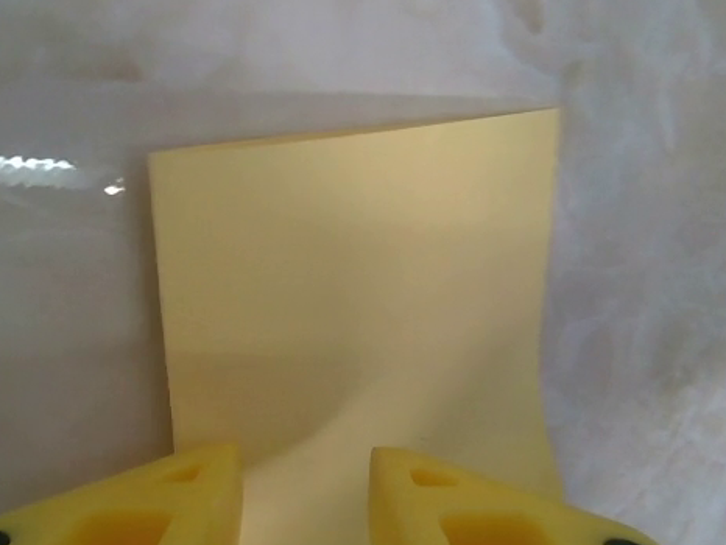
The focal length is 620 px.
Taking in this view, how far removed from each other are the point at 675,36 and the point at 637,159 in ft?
0.108

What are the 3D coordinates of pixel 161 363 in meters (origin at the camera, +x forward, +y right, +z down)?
(0.089, -0.030, 0.013)

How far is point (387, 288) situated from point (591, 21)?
0.078 m

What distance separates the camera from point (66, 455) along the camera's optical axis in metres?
0.082

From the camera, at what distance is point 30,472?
8.0cm

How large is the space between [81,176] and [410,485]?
0.187ft

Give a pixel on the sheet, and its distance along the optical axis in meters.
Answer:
[360, 276], 0.110 meters

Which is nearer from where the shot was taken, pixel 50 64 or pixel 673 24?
pixel 50 64

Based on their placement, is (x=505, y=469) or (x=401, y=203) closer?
(x=401, y=203)

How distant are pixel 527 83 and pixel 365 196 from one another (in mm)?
48

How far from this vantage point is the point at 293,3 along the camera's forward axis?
3.52 inches

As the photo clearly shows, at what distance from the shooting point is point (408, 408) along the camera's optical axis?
0.126 meters

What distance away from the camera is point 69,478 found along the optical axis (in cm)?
8.3

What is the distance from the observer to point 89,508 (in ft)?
0.223

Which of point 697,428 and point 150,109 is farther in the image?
point 697,428

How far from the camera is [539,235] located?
14.3 centimetres

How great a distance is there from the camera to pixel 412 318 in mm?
121

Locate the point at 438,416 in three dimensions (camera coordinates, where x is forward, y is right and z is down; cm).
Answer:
(13.3, 1.6, 3.0)
